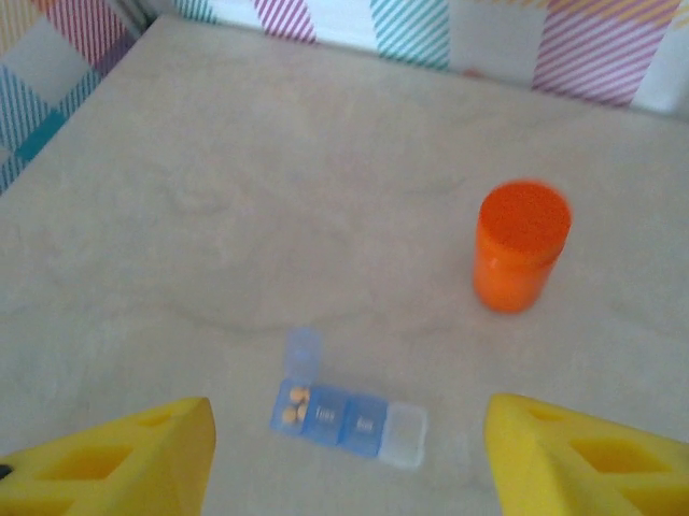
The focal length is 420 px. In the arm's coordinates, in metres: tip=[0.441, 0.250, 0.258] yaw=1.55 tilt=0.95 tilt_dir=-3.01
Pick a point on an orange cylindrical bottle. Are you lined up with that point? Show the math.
Orange cylindrical bottle: pixel (520, 245)
Where the gripper would land if it went straight down: (416, 459)
Error right in the image ≈ 0.074 m
Error up in the image ≈ 0.105 m
Image right, in the arm's axes = (cos(yaw), sin(yaw)) = (cos(1.55), sin(1.55)) = (0.021, 1.000)
Image up, in the arm's axes = (-sin(yaw), cos(yaw)) = (-1.000, 0.021)
Move = error right × image right + error up × image up = 0.074 × (0.021, 1.000) + 0.105 × (-1.000, 0.021) = (-0.103, 0.076) m
Target = tip + move = (0.441, 0.250) + (-0.103, 0.076) = (0.338, 0.326) m
Distance to move = √((-0.103)² + 0.076²) = 0.128 m
Lined up (within 0.02 m)? 0.128 ≥ 0.02, so no
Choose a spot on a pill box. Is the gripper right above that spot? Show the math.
Pill box: pixel (350, 413)
Where the gripper would land if it went straight down: (416, 459)
Error right in the image ≈ -0.044 m
Error up in the image ≈ 0.030 m
Image right, in the arm's axes = (cos(yaw), sin(yaw)) = (cos(1.55), sin(1.55)) = (0.021, 1.000)
Image up, in the arm's axes = (-sin(yaw), cos(yaw)) = (-1.000, 0.021)
Move = error right × image right + error up × image up = -0.044 × (0.021, 1.000) + 0.030 × (-1.000, 0.021) = (-0.031, -0.043) m
Target = tip + move = (0.441, 0.250) + (-0.031, -0.043) = (0.410, 0.207) m
Distance to move = √((-0.031)² + (-0.043)²) = 0.053 m
Lined up (within 0.02 m)? 0.053 ≥ 0.02, so no
